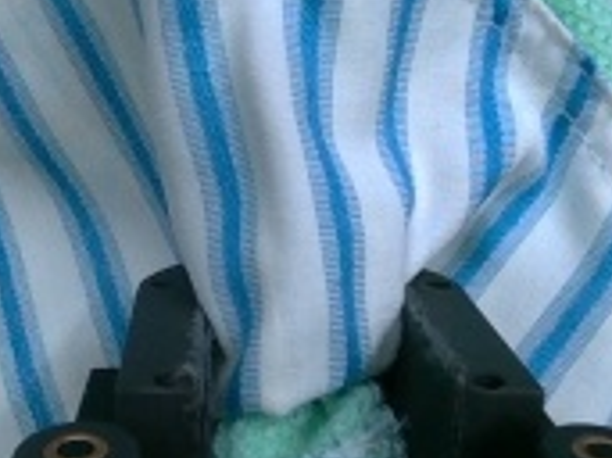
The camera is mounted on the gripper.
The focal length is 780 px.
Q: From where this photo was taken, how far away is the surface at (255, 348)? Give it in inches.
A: Estimated at 3.4 inches.
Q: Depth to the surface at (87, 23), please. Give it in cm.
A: About 9.5 centimetres.
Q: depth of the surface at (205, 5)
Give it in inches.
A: I'd say 3.5 inches.
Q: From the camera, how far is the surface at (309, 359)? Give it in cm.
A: About 8.7 centimetres.
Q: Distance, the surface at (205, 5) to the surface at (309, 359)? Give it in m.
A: About 0.041 metres.
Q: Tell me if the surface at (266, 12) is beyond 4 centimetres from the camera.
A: Yes
